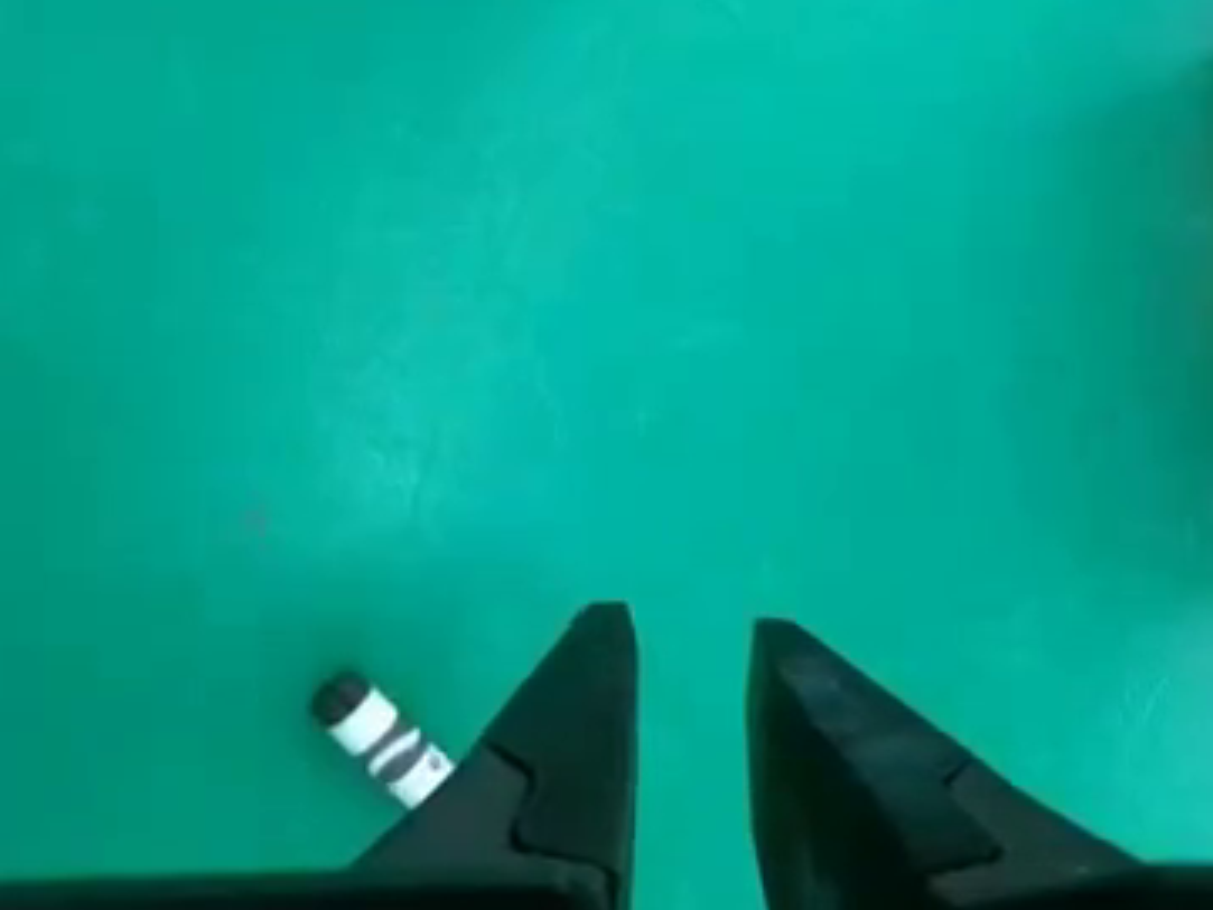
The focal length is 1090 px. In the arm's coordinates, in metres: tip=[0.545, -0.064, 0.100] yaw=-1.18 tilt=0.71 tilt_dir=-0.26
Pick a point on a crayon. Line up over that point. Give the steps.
Crayon: at (388, 750)
Spot straight below the gripper: (403, 676)
Offset right in the picture ≈ -0.004 m
Offset up in the picture ≈ -0.012 m
Picture right, in the arm's axes = (cos(yaw), sin(yaw)) = (cos(-1.18), sin(-1.18)) = (0.381, -0.925)
Picture up, in the arm's axes = (-sin(yaw), cos(yaw)) = (0.925, 0.381)
Move = offset right × picture right + offset up × picture up = -0.004 × (0.381, -0.925) + (-0.012) × (0.925, 0.381) = (-0.013, -0.001) m
New position = tip + move = (0.545, -0.064) + (-0.013, -0.001) = (0.532, -0.065) m
Distance to move = √((-0.013)² + (-0.001)²) = 0.013 m
Lined up to begin with (within 0.02 m)? 0.013 < 0.02, so yes
